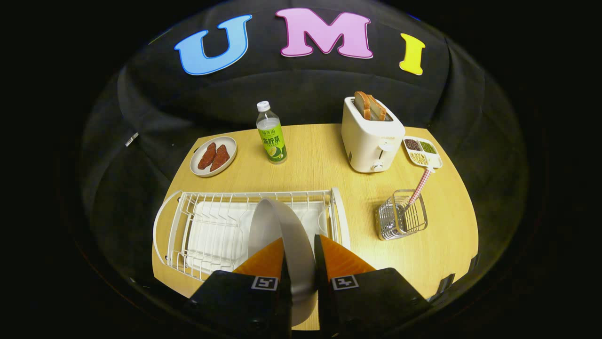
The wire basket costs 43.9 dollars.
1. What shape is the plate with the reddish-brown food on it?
Round
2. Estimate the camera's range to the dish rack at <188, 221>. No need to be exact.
13 in
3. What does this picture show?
It shows a gripper holding a white object above a wooden table set with a wire rack, a toaster, a bottle and some food.
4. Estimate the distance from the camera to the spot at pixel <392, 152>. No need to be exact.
13 in
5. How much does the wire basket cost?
The wire basket costs 43.9 dollars.
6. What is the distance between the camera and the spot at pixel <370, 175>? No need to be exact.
16 in
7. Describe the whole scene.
A gripper with orange-tipped fingers is holding a white, plate-like object over a white wire rack on a light wooden table. Around it are a bottle with a green label, a plate with two reddish-brown pieces of food, a white toaster with bread in it, a small wire basket and a divided dish. Behind the table is a black cloth with large colourful letters on it.
